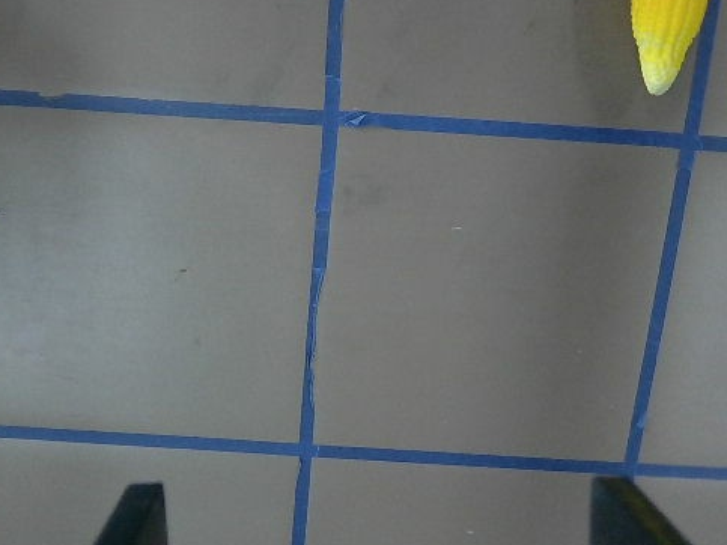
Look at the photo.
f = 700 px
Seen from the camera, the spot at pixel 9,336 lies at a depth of 0.47 m.
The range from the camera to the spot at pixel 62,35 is 0.42 m.
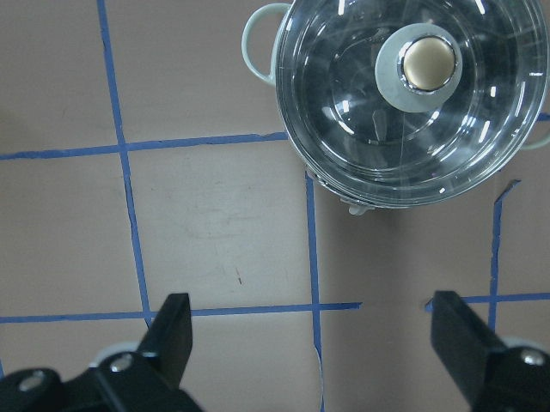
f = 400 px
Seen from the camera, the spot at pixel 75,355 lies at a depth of 0.59 m.
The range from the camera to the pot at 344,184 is 0.38 m.
